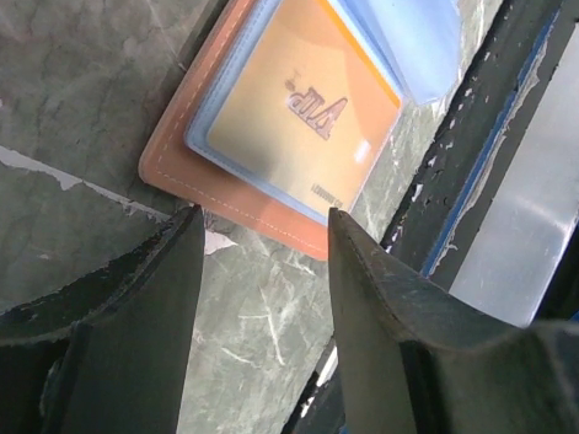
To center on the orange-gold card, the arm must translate right.
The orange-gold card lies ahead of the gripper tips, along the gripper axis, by four centimetres.
